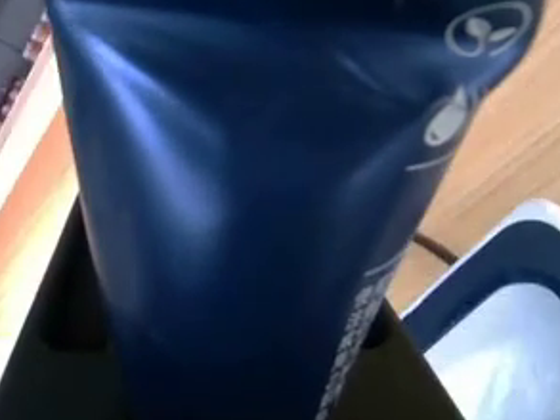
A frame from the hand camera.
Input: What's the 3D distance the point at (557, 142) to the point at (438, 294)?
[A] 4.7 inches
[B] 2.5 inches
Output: [A]
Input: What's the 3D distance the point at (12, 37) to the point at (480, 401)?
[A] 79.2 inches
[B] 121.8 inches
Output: [A]
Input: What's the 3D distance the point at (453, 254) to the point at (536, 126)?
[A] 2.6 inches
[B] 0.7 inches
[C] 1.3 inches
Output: [A]
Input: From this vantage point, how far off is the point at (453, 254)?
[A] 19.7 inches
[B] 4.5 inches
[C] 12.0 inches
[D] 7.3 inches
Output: [C]
